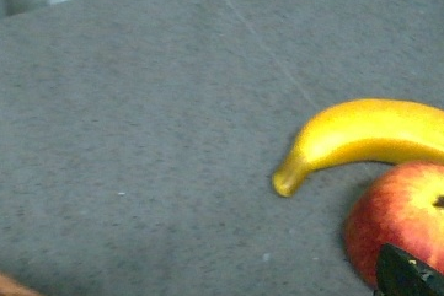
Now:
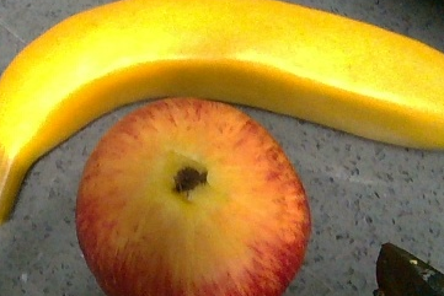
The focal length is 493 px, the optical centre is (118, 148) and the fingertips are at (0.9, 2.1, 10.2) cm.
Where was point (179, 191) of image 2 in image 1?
[437, 206]
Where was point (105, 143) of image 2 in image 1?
[400, 168]
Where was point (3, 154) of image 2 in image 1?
[303, 158]
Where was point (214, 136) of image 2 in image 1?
out of view
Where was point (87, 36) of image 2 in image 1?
[376, 113]
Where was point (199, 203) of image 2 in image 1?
out of view
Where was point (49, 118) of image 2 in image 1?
[338, 149]
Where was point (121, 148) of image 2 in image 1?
[410, 173]
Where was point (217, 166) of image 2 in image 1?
out of view
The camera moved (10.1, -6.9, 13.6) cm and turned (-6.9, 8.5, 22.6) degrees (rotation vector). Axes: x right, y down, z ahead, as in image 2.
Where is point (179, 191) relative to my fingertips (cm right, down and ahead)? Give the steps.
Same point in image 1: (437, 206)
Lens distortion: small
Corrected for the turn = (437, 206) rotated by (6.9, -8.5, -22.6) degrees = (332, 41)
Shift in x = 332 - 179 = 153 px
Pixels from centre = 332 - 118 = 214 px
Depth = (focal length × move right - pixels from centre × move ahead) / shift = (493 × 10.1 - 214 × 13.6) / 153 = (4979.3 - 2910.4) / 153 = 2068.9 / 153 = 13.5 cm
Right of the camera = (x - centre x) × depth / focal length = (179 - 118) × 13.5 / 493 = 1.7 cm
Down from the camera = (y - centre y) × depth / focal length = (191 - 148) × 13.5 / 493 = 1.2 cm
Offset = (right, down, depth) - fingertips = (1.7, 1.2, 13.5) - (0.9, 2.1, 10.2) = (0.8, -0.9, 3.3) cm
Between the fingers? no
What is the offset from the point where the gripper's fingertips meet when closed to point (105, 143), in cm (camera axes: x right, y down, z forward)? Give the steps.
Same point in image 1: (400, 168)
Lens distortion: small
Corrected for the turn = (400, 168) rotated by (6.9, -8.5, -22.6) degrees = (291, 20)
Shift in x = 291 - 105 = 186 px
Pixels from centre = 291 - 118 = 173 px
Depth = (focal length × move right - pixels from centre × move ahead) / shift = (493 × 10.1 - 173 × 13.6) / 186 = (4979.3 - 2352.8) / 186 = 2626.5 / 186 = 14.1 cm
Right of the camera = (x - centre x) × depth / focal length = (105 - 118) × 14.1 / 493 = -0.4 cm
Down from the camera = (y - centre y) × depth / focal length = (143 - 148) × 14.1 / 493 = -0.1 cm
Offset = (right, down, depth) - fingertips = (-0.4, -0.1, 14.1) - (0.9, 2.1, 10.2) = (-1.3, -2.2, 3.9) cm
Between the fingers? no
